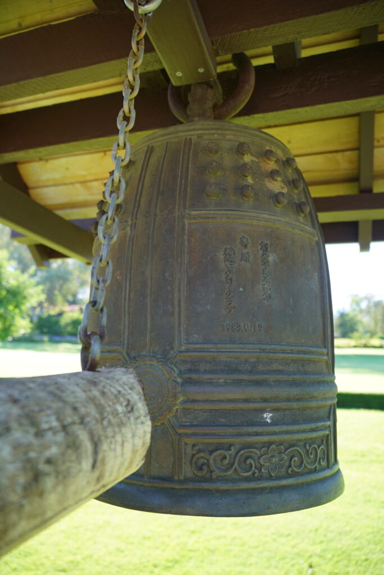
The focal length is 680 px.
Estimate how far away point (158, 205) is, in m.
1.61
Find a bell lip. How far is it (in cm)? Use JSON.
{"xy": [225, 499], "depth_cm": 142.8}
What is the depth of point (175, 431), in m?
1.47
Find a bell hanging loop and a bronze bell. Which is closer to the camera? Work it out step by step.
Bell hanging loop: pixel (216, 99), depth ≈ 182.5 cm
Bronze bell: pixel (225, 327), depth ≈ 149.8 cm
Comparison: 149.8 < 182.5
Closer: bronze bell
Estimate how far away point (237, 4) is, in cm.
158.8
